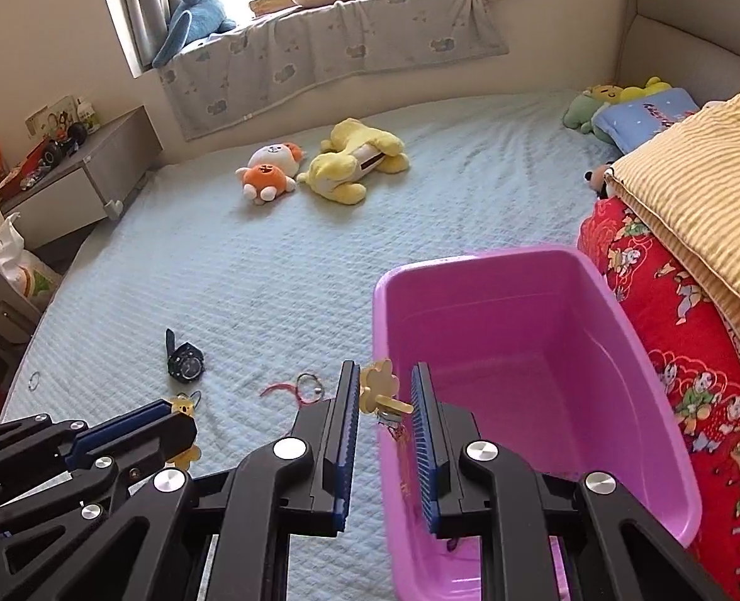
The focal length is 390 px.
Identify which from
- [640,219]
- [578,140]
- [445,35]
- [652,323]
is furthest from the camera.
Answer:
[445,35]

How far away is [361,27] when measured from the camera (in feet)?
3.237

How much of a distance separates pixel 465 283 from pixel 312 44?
1.008 metres

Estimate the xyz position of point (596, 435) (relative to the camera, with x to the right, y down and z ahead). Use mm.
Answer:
(262, 160, 376)

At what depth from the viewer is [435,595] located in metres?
0.225

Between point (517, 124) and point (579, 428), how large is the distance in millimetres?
909

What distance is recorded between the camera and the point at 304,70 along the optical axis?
3.529ft

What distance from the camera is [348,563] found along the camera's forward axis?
1.244 feet

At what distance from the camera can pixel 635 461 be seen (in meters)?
0.292

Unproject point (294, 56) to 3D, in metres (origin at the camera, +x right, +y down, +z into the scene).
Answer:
(-0.250, -0.774, 1.042)

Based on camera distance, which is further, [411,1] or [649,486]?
[411,1]

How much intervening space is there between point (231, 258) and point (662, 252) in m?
0.784

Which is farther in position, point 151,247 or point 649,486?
point 151,247

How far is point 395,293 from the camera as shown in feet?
1.401

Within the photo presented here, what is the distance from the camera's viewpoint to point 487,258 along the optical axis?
0.416m

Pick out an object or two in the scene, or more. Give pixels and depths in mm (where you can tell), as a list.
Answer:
- bedside cabinet [67,180]: 830 mm
- flower necklace [380,385]

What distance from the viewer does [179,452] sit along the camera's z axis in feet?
0.479

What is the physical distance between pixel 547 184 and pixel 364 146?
1.436 ft
